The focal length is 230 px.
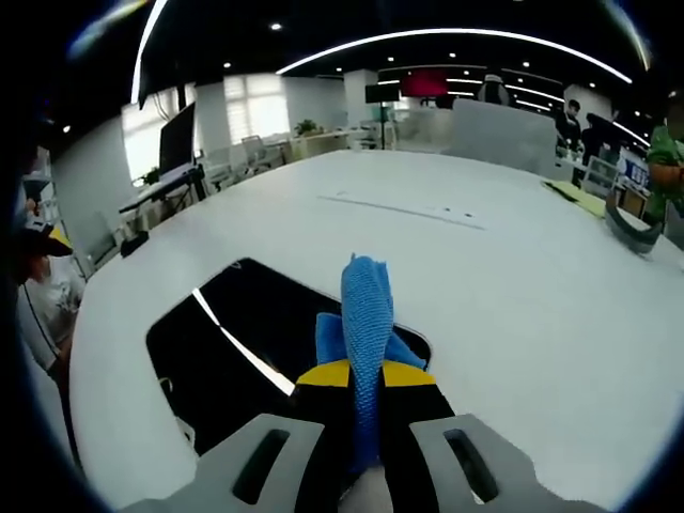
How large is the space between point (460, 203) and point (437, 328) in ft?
0.861

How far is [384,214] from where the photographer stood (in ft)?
1.044

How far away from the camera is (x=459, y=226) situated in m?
0.274

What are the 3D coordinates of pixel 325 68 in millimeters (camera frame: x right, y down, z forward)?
(-781, -5081, 4272)

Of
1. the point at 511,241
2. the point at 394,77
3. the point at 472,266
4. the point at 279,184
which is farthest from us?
the point at 394,77

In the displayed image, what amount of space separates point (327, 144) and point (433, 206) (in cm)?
379.8

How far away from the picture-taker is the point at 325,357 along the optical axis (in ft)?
0.394

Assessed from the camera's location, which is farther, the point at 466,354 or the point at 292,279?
the point at 292,279

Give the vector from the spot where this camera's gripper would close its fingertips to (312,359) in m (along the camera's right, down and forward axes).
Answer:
(-0.038, 0.007, 0.005)

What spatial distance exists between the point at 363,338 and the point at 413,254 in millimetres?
145

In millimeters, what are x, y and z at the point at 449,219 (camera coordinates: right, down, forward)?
(131, -59, 290)

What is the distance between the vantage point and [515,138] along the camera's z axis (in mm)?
608

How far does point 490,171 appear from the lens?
549 millimetres

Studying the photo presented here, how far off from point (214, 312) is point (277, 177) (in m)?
0.556

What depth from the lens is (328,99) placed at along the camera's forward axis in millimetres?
5121

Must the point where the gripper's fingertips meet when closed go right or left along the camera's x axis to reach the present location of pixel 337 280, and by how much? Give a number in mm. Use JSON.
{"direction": "left", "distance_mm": 28}

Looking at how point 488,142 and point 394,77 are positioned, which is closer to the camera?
point 488,142

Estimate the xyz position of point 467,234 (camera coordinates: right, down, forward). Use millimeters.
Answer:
(140, -34, 255)

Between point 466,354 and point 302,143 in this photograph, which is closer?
point 466,354

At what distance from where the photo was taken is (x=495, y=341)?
0.132m

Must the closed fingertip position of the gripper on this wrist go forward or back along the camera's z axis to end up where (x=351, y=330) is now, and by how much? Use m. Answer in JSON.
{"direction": "back", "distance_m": 0.020}

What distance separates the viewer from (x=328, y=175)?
558mm

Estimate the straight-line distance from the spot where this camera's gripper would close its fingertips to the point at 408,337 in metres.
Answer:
0.028

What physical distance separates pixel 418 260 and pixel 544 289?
5.44 inches

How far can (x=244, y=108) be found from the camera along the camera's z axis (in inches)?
144.23

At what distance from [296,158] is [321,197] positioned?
370.7cm

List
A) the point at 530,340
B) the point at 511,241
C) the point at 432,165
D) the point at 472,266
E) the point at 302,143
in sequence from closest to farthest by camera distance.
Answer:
the point at 530,340, the point at 472,266, the point at 511,241, the point at 432,165, the point at 302,143
